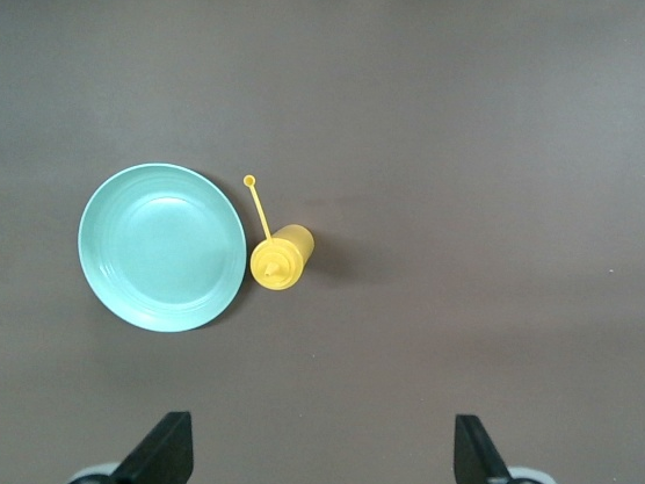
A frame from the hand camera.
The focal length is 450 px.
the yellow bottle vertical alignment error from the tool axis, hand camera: up by 0.035 m
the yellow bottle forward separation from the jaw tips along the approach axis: 0.238 m
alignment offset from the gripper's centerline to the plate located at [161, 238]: left by 0.221 m, up by 0.043 m
